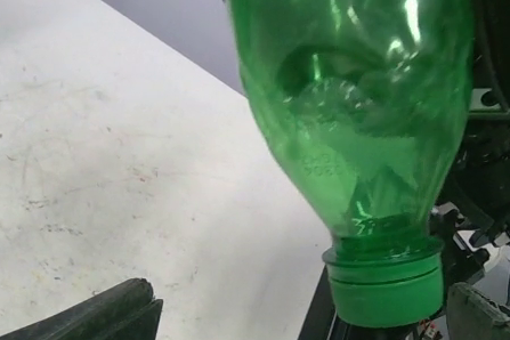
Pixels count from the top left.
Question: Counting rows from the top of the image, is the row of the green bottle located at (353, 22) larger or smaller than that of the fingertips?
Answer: Smaller.

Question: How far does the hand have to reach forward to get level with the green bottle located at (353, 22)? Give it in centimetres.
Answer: ~2.3 cm.

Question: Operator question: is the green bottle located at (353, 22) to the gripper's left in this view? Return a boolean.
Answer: False

